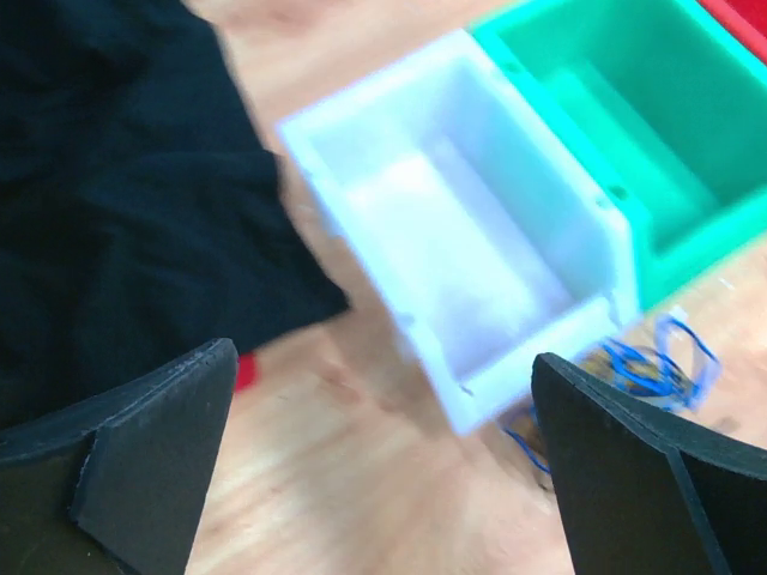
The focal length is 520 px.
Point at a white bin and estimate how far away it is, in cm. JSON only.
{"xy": [482, 228], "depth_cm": 33.3}
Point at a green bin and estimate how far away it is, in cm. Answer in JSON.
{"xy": [683, 126], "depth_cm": 32.7}
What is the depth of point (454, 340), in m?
0.311
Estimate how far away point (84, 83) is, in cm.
33.5
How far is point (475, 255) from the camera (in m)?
0.328
